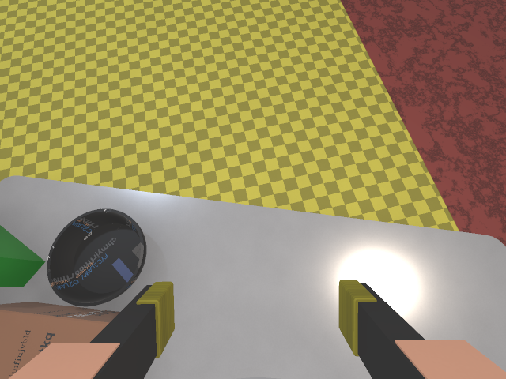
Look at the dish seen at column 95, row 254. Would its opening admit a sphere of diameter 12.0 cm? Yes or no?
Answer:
no
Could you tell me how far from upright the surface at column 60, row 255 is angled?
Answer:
approximately 16°
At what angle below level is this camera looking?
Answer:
approximately 70°
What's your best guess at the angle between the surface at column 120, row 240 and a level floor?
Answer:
approximately 0°
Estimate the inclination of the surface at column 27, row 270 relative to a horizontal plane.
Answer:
approximately 90°
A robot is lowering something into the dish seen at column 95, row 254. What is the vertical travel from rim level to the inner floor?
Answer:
approximately 1.6 cm
